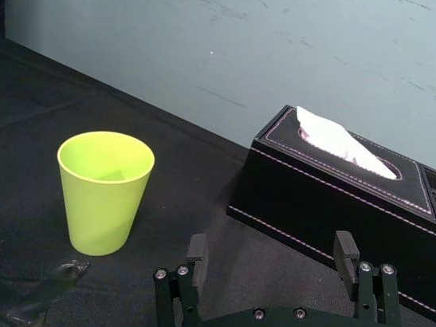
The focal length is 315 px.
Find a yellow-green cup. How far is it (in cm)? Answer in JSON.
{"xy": [105, 190], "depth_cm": 20.4}
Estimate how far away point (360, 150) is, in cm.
31.5
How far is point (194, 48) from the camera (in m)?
0.71
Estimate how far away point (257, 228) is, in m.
0.32
